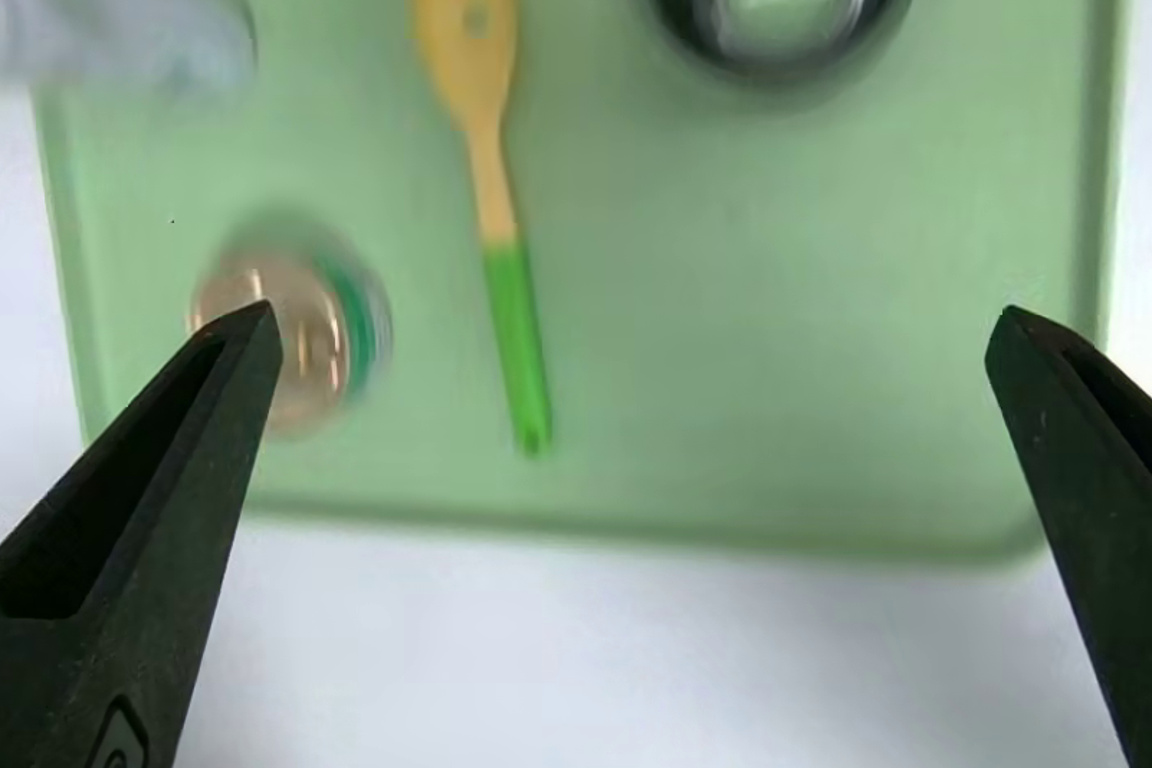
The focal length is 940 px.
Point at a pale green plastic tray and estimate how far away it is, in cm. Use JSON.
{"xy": [788, 245], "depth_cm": 30.0}
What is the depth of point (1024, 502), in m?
0.294
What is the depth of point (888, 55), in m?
0.280
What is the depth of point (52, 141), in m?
0.382
